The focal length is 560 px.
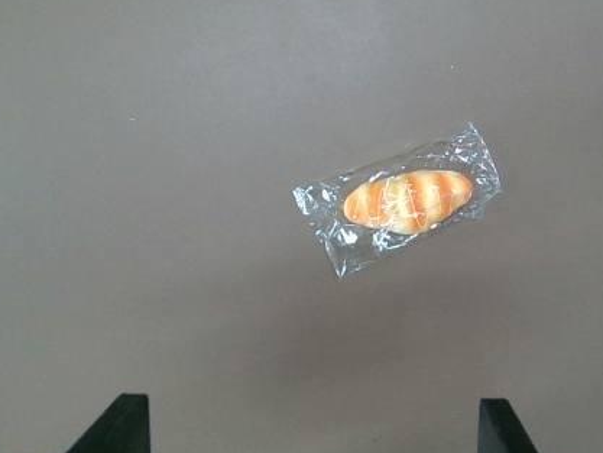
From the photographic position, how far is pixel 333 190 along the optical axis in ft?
1.98

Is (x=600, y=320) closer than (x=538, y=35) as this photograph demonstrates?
No

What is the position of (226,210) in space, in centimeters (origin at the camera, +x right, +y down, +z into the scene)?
(-8.0, -1.8, 61.5)

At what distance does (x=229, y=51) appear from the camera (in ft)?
1.93

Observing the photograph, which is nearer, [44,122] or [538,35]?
[538,35]

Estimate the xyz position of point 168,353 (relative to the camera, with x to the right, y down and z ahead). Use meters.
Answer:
(-0.147, 0.141, 0.647)

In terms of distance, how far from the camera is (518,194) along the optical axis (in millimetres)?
589

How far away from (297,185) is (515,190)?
23.6 cm

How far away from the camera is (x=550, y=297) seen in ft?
1.98

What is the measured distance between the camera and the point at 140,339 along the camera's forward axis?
647 millimetres

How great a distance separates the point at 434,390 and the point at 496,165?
0.26 m

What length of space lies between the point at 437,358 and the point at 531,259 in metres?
0.15

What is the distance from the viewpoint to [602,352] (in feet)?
2.00

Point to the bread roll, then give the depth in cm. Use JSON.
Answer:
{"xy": [404, 200], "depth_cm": 58.7}

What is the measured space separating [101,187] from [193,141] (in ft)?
0.36

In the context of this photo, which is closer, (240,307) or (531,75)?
(531,75)

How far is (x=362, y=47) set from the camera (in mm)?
577

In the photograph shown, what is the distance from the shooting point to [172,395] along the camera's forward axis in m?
0.66
